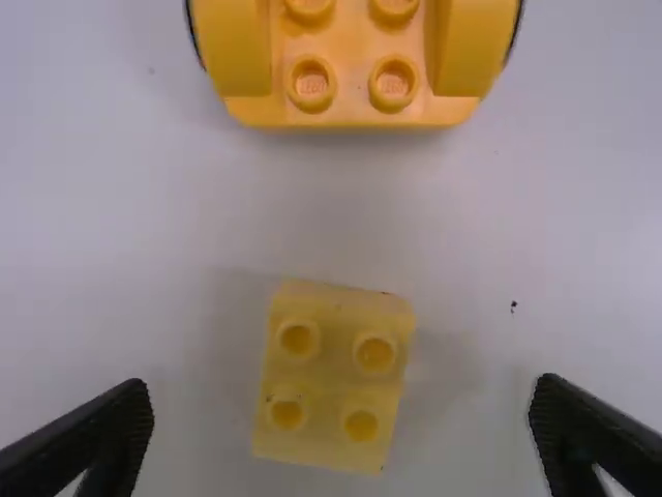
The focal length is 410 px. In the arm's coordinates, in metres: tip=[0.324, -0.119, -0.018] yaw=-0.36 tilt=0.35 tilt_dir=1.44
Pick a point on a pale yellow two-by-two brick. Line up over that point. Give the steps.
Pale yellow two-by-two brick: at (331, 386)
Where the gripper would land: (341, 399)
Offset right in the image ≈ -0.002 m
Offset up in the image ≈ 0.006 m
Image right, in the arm's axes = (cos(yaw), sin(yaw)) = (cos(-0.36), sin(-0.36)) = (0.936, -0.352)
Image up, in the arm's axes = (-sin(yaw), cos(yaw)) = (0.352, 0.936)
Move = offset right · image right + offset up · image up = -0.002 · (0.936, -0.352) + 0.006 · (0.352, 0.936) = (0.000, 0.006) m
Goal = tip + move = (0.324, -0.119) + (0.000, 0.006) = (0.324, -0.113) m
Length of the move = √(0.000² + 0.006²) = 0.006 m
Lined up before the move (within 0.02 m)? 0.006 < 0.02, so yes
